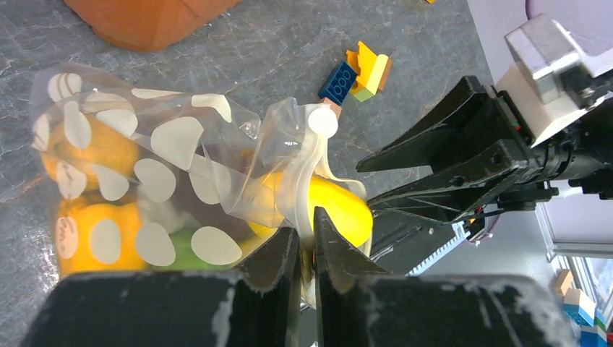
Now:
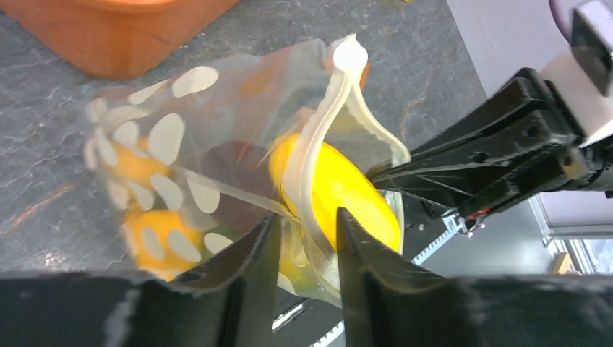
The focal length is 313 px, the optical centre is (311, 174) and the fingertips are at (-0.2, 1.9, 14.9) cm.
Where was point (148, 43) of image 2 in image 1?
[177, 13]
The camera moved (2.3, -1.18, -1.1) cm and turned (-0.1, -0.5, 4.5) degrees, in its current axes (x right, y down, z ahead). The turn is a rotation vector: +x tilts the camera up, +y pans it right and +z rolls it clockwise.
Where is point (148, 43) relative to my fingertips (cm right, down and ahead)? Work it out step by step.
Same point in image 1: (177, 13)
Lens distortion: small
With the camera's turn undone = (177, 13) rotated by (0.1, 0.5, -4.5) degrees = (168, 24)
Disparity in x = 168 - 148 = 20 px
Pixels from centre = 168 - 311 = -143 px
Depth = (focal length * move right - pixels from centre * move ahead) / disparity = (313 * 2.3 - (-143) * (-1.1)) / 20 = (719.9 - 157.3) / 20 = 562.6 / 20 = 28.1 cm
Right of the camera ~ -14.8 cm
Down from the camera ~ -11.9 cm
Offset = (right, down, depth) - fingertips = (-14.8, -11.9, 28.1) - (-0.2, 1.9, 14.9) = (-14.6, -13.8, 13.2) cm
Between the fingers? no
